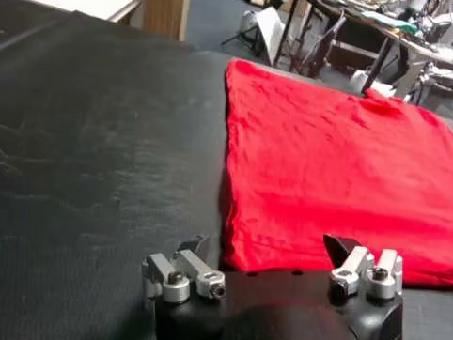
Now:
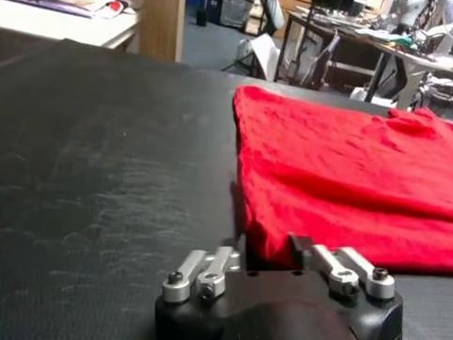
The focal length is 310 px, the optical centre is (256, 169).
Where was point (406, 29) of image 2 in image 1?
[413, 14]
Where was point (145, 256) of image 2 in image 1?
[156, 226]
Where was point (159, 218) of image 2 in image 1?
[167, 195]
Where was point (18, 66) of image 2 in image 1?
[34, 39]
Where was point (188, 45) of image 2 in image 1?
[191, 12]
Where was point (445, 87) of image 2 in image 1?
[443, 79]
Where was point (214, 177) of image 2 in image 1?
[215, 161]
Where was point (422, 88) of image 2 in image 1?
[422, 77]
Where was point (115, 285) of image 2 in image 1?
[133, 248]
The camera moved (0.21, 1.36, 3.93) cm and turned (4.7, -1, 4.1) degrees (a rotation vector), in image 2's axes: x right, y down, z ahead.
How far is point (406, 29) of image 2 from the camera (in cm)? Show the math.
In image 1: (413, 14)
Lens distortion: small
With the camera's turn undone = (413, 14) rotated by (-4.7, 1, -4.1) degrees = (403, 33)
Shift in y = 33 − 29 = 4 px, too small to triangulate
Depth ≈ 255.7 cm
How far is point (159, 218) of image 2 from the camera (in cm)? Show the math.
In image 1: (167, 195)
Lens distortion: small
With the camera's turn undone = (167, 195) rotated by (-4.7, 1, -4.1) degrees = (175, 227)
Shift in x = 175 − 159 = 16 px
Pixels from centre = 175 − 256 = -81 px
Depth = (focal length × move right − pixels from centre × move ahead) / shift = (310 × 0.21 − (-81) × 3.93) / 16 = (65.1 − (-318.33)) / 16 = 383.43 / 16 = 24.0 cm
